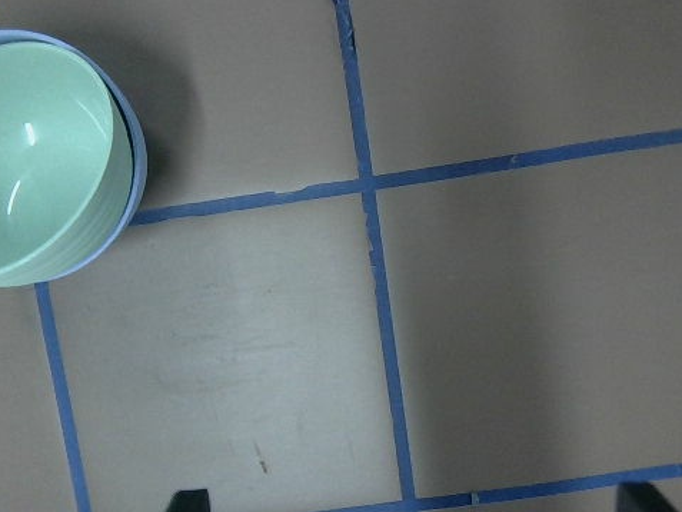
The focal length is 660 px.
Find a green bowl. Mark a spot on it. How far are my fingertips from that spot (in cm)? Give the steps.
Where the fingertips would meet: pixel (408, 500), depth ~ 16.0 cm
Green bowl: pixel (15, 168), depth ~ 45.3 cm
Forward = object depth - fingertip depth = 45.3 - 16.0 = 29.3 cm
Right of the fingertips ~ -24.6 cm
Down from the fingertips ~ -12.2 cm
Total distance = sqrt(forward**2 + right**2 + down**2) = sqrt(29.3**2 + (-24.6)**2 + (-12.2)**2) = 40.2 cm
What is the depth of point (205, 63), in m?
0.453
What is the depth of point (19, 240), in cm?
44.4
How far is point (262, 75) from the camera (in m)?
0.453
